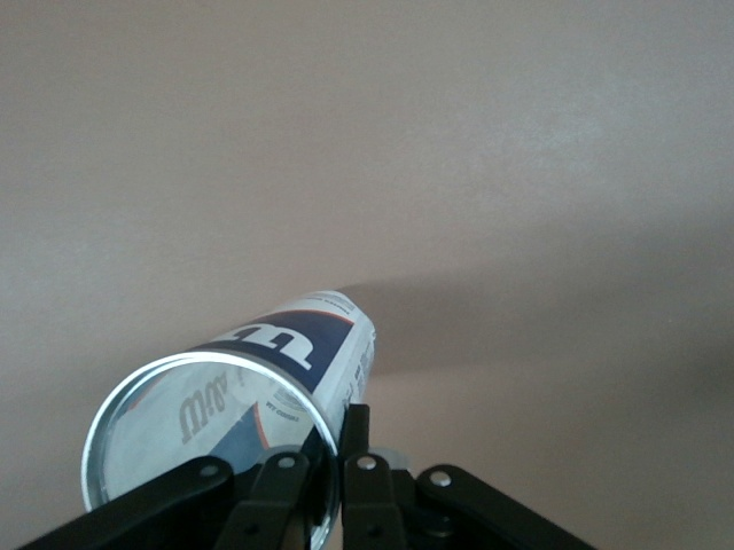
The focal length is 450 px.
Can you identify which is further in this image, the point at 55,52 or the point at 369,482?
the point at 55,52

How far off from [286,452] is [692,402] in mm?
381

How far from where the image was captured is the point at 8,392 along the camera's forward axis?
13.49 inches

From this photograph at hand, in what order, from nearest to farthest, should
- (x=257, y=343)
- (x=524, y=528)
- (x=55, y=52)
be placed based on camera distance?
(x=524, y=528) < (x=257, y=343) < (x=55, y=52)

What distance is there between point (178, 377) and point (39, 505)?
11.01 inches

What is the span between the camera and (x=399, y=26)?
1.104 feet

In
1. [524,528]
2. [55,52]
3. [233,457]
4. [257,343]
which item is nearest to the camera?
[524,528]

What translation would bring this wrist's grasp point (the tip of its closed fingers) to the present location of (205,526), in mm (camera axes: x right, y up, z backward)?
(-28, 4, 61)

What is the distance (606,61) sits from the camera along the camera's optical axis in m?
0.345

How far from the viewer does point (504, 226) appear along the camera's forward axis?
0.350 m

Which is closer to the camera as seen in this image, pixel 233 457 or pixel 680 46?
pixel 233 457

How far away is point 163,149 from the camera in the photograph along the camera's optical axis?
0.335 m

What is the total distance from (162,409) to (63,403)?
0.785ft

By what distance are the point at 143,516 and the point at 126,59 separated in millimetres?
347

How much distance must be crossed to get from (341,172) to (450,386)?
0.623ft

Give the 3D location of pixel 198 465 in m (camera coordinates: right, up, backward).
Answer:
(-0.044, -0.048, -0.114)

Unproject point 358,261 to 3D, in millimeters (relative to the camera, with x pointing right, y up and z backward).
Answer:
(-9, 14, -347)

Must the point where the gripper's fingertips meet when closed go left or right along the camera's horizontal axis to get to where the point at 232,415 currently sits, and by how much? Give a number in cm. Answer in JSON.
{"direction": "left", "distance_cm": 5.3}

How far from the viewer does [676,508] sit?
372 mm

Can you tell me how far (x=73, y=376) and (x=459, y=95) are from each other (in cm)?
37.1

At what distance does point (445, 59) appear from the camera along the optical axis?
1.114 ft

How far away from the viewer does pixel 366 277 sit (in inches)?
13.70

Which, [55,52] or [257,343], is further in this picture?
[55,52]

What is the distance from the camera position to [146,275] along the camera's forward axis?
1.119 feet

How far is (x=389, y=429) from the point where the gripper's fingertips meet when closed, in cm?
20.3

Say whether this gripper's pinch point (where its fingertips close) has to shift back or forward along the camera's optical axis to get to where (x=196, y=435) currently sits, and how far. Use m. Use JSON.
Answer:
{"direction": "forward", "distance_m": 0.022}

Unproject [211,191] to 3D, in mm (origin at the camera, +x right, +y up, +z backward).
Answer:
(-122, 67, -339)
